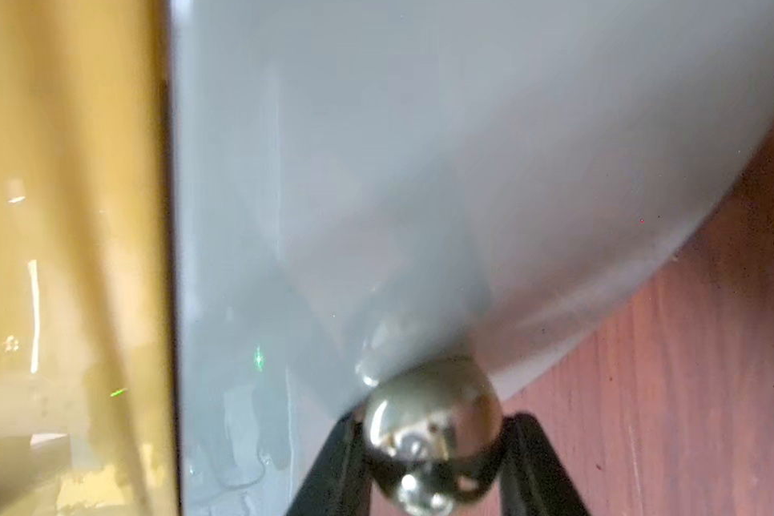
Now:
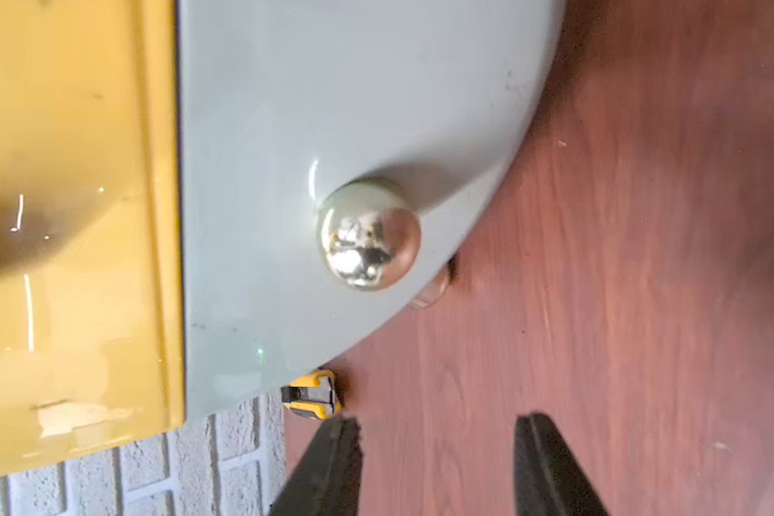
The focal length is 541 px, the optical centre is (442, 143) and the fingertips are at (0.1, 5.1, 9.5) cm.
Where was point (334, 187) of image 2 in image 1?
[391, 373]
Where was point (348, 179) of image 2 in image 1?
[410, 362]
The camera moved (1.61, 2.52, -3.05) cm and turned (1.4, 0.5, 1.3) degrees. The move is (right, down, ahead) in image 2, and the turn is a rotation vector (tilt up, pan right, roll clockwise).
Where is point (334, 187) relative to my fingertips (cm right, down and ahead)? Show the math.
Match in image 1: (391, 373)
Lens distortion: small
Corrected for the turn = (391, 373) rotated by (-1.4, -0.5, -1.3) degrees = (391, 390)
Parallax in y = 390 - 187 = 203 px
Pixels from centre = 390 - 143 = 247 px
Depth = (focal length × move down - pixels from centre × move ahead) / parallax = (541 × 2.52 - 247 × (-3.05)) / 203 = (1363.32 - (-753.35)) / 203 = 2116.67 / 203 = 10.4 cm
Right of the camera = (x - centre x) × depth / focal length = (334 - 442) × 10.4 / 541 = -2.1 cm
Down from the camera = (y - centre y) × depth / focal length = (187 - 143) × 10.4 / 541 = 0.8 cm
From the fingertips = (right, down, depth) - fingertips = (-2.1, 0.8, 10.4) - (0.1, 5.1, 9.5) = (-2.2, -4.3, 0.9) cm
Would closing now pinch that exact spot? no
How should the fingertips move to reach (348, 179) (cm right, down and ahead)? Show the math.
Match in image 1: (410, 362)
Lens distortion: small
Corrected for the turn = (410, 362) rotated by (-1.4, -0.5, -1.3) degrees = (410, 378)
Parallax in y = 378 - 179 = 199 px
Pixels from centre = 378 - 143 = 235 px
Depth = (focal length × move down - pixels from centre × move ahead) / parallax = (541 × 2.52 - 235 × (-3.05)) / 199 = (1363.32 - (-716.75)) / 199 = 2080.07 / 199 = 10.5 cm
Right of the camera = (x - centre x) × depth / focal length = (348 - 442) × 10.5 / 541 = -1.8 cm
Down from the camera = (y - centre y) × depth / focal length = (179 - 143) × 10.5 / 541 = 0.7 cm
From the fingertips = (right, down, depth) - fingertips = (-1.8, 0.7, 10.5) - (0.1, 5.1, 9.5) = (-1.9, -4.4, 1.0) cm
Would closing now pinch that exact spot? no
